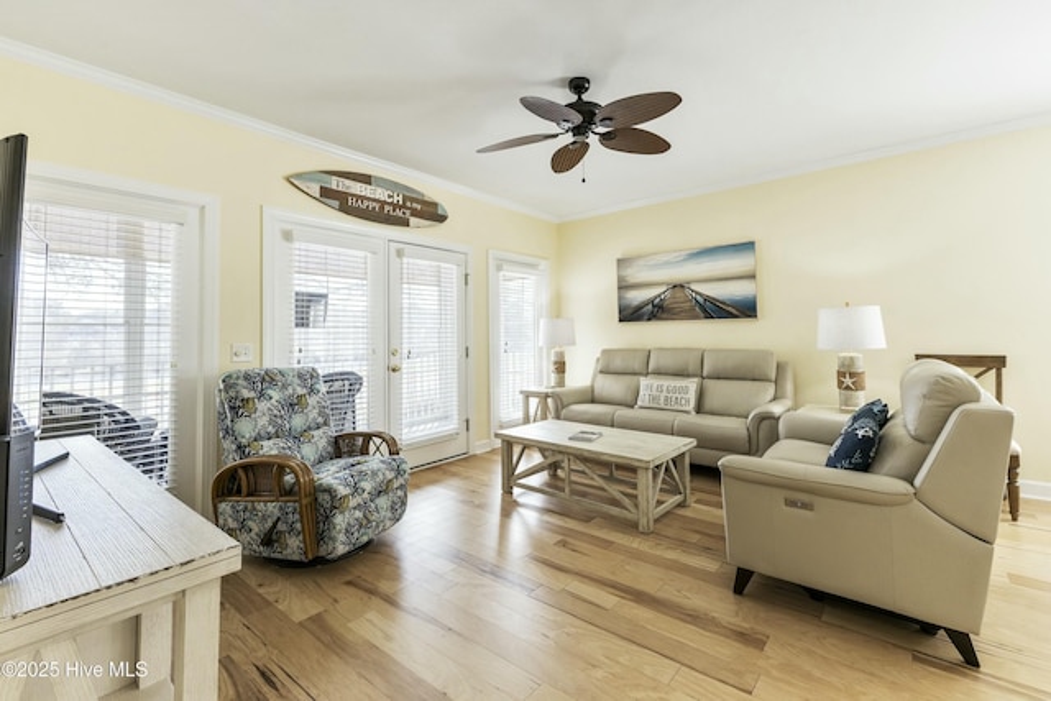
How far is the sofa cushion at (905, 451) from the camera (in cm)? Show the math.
Endpoints: (901, 413), (869, 471)
Actual size ≈ 26.3 cm
Size in pixels = √((901 − 869)² + (471 − 413)²) = 66 px
Focal length ≈ 450 px
Depth = focal length × actual size ÷ size in pixels = 450 × 26.3 ÷ 66 = 179.3 cm
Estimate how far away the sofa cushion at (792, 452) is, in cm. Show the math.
Endpoints: (768, 448), (827, 456)
Actual size ≈ 34.4 cm
Size in pixels = √((827 − 768)² + (456 − 448)²) = 60 px
Depth = focal length × actual size ÷ size in pixels = 450 × 34.4 ÷ 60 = 258.0 cm
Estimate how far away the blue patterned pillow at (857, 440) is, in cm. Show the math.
Endpoints: (875, 399), (846, 470)
Actual size ≈ 32.4 cm
Size in pixels = √((875 − 846)² + (470 − 399)²) = 77 px
Depth = focal length × actual size ÷ size in pixels = 450 × 32.4 ÷ 77 = 189.4 cm
